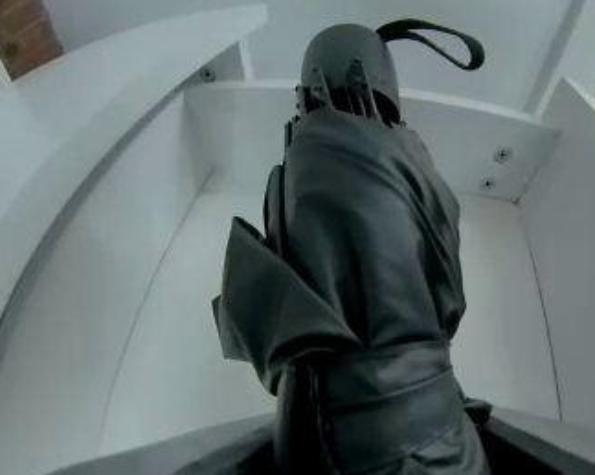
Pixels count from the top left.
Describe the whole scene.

A folded black umbrella with a wrist strap is in the foreground, in front of or above an open white drawer. The drawer looks otherwise empty, and screws are visible in its panels. A patch of brown shows in the top left corner.

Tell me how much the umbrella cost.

Can't tell from the photo.

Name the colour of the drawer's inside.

White.

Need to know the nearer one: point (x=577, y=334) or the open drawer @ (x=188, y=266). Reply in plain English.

It looks like point (x=577, y=334) is nearer.

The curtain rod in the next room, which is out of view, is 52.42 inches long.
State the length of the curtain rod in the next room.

The curtain rod is 52.42 inches long.

